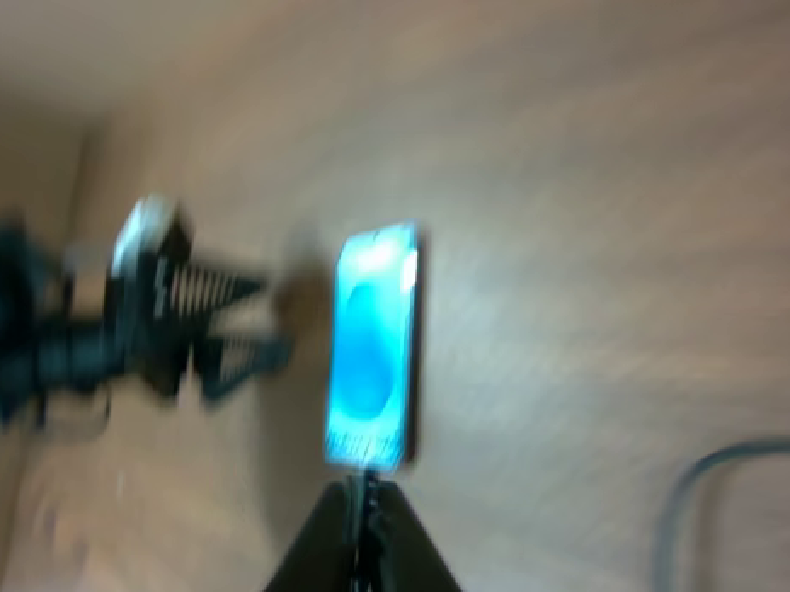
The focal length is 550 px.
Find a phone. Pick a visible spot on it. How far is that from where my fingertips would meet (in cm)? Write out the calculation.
Where the fingertips would meet: at (362, 507), depth ≈ 9.5 cm
Phone: at (375, 332), depth ≈ 34.7 cm
Ahead = object depth − fingertip depth = 34.7 − 9.5 = 25.2 cm
Right of the fingertips ≈ 0.7 cm
Down from the fingertips ≈ -1.7 cm
Straight-line distance = √(ahead² + right² + down²) = √(25.2² + 0.7² + (-1.7)²) = 25.3 cm
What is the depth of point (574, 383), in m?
0.260
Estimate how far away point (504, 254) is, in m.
0.300
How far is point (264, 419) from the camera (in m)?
0.429
